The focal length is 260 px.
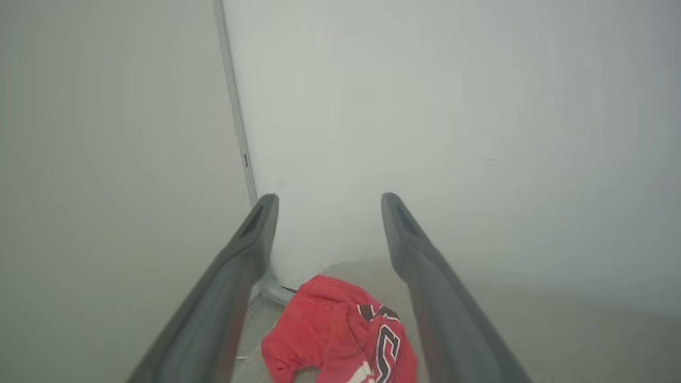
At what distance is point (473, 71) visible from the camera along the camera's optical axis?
48.3 centimetres

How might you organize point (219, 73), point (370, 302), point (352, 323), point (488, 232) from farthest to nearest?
point (219, 73), point (488, 232), point (370, 302), point (352, 323)

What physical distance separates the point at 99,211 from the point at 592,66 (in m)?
0.89

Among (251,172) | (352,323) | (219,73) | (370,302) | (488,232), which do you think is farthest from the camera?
(251,172)

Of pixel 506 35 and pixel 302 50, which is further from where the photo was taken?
pixel 302 50

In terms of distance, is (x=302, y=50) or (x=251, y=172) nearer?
(x=302, y=50)

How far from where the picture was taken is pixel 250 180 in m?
0.79

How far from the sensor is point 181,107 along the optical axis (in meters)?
0.59

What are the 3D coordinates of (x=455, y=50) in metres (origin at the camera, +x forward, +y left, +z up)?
(0.486, -0.221, 0.251)

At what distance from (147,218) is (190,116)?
25.1 cm

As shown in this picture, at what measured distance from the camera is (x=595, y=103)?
0.42m

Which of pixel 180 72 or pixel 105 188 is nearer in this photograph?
pixel 105 188

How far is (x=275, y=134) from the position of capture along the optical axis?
736 mm

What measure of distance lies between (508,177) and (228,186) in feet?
2.22

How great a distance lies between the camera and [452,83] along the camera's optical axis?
50.5cm

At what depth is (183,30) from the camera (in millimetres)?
585

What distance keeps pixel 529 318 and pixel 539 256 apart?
235 millimetres

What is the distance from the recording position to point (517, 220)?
524mm

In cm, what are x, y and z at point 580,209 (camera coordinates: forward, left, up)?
(47.0, -45.6, -5.1)

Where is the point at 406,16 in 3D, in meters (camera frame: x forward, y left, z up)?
(0.503, -0.134, 0.328)

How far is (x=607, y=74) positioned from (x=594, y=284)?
40.2cm

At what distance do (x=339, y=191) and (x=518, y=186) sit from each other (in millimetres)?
404

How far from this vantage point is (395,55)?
53.5 cm
